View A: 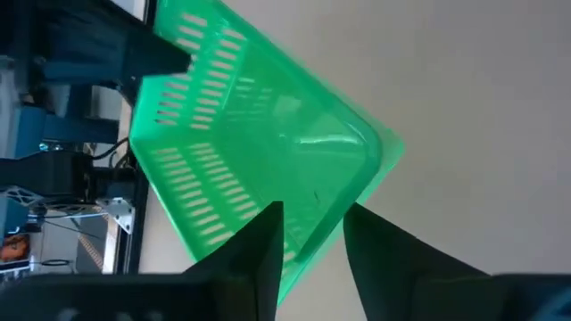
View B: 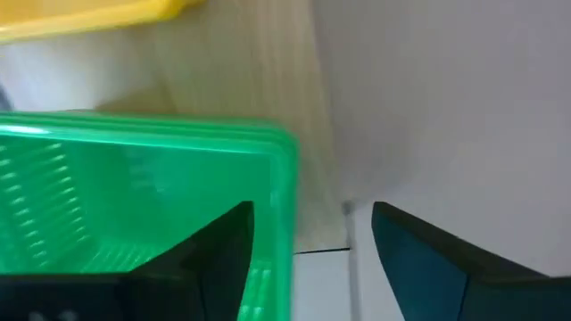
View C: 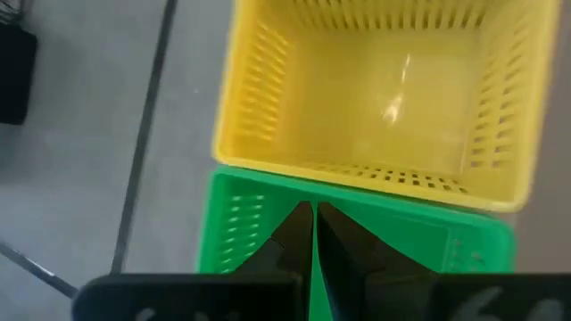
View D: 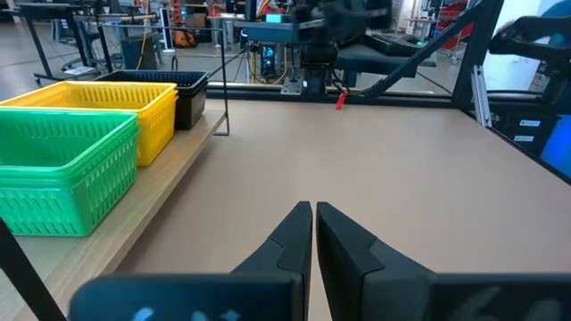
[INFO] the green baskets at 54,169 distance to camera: 207mm
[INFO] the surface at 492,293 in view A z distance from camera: 39mm
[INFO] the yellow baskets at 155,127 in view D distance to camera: 343mm
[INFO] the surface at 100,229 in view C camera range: 387mm
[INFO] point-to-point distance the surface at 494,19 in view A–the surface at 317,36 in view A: 188mm
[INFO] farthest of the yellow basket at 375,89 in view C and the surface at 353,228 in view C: the yellow basket at 375,89 in view C
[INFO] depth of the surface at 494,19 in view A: 222mm
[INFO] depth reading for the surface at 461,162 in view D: 485mm
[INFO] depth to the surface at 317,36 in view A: 355mm
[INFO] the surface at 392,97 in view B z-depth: 211mm
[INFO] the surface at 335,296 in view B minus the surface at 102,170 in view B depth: 47mm
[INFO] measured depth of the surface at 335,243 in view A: 299mm
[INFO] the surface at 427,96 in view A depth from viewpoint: 252mm
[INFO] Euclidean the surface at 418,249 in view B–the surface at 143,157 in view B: 210mm
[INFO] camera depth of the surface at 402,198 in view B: 234mm
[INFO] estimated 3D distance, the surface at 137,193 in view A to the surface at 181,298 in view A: 582mm
